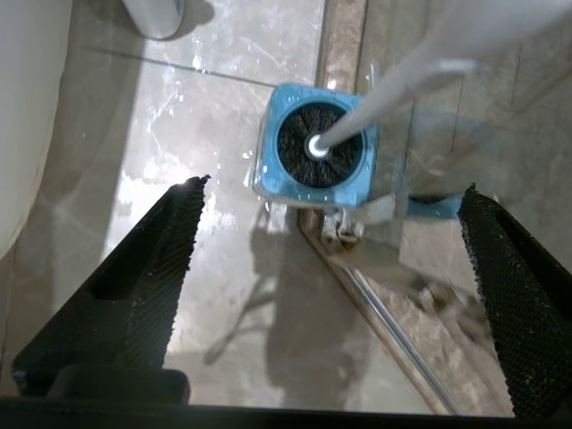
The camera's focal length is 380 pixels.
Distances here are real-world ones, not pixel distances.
What is the distance between the point at x=267, y=55 and the point at x=170, y=148, measured point to point? -> 17.6 cm.
How far back from the lens is the point at x=549, y=363? -> 7.5 cm.
ok so the point at x=170, y=148 and the point at x=70, y=323, which one is further away from the camera in this shot -> The point at x=170, y=148.
Does the point at x=294, y=34 lie beyond 30 cm of the camera? Return a boolean. -> True
